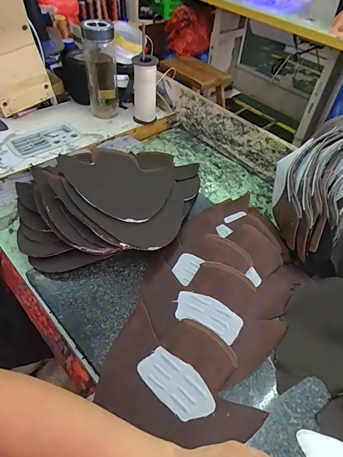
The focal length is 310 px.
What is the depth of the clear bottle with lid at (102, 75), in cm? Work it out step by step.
Opposite edges: (97, 19), (104, 119)
Actual span ≈ 24.3 cm
Apparent span = sqrt((104 - 97)^2 + (119 - 19)^2) = 100 px
Distance from the camera = focal length * actual span / apparent span = 310 * 24.3 / 100 = 75.3 cm
